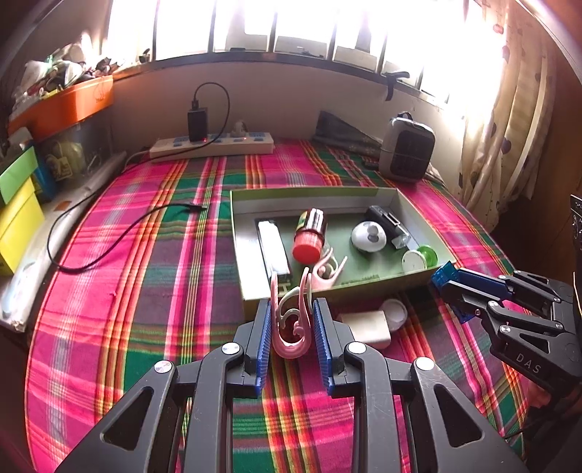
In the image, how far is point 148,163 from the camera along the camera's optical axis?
362 millimetres

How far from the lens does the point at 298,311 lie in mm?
121

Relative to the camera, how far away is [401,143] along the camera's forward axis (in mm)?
359

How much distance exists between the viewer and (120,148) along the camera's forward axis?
41.1 cm

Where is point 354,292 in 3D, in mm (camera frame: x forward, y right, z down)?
(177, 53, 37)

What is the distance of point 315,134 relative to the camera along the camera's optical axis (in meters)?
0.513

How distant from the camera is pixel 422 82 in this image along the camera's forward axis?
1.406 ft

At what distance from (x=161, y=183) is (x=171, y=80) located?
0.916 ft

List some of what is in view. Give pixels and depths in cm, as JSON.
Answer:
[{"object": "pink clip", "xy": [291, 324], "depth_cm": 12.5}]

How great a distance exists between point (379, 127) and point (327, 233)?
0.441m

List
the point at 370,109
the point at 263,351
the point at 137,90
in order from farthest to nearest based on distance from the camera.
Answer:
the point at 370,109 → the point at 137,90 → the point at 263,351

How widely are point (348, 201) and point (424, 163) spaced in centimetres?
24.4

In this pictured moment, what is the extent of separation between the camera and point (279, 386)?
0.464 feet

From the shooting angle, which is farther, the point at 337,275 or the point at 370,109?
the point at 370,109

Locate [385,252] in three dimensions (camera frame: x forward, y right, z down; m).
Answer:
(0.253, 0.114, 0.006)

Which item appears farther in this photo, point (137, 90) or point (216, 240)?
point (137, 90)

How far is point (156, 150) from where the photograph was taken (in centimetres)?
35.3

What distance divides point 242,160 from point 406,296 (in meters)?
0.348
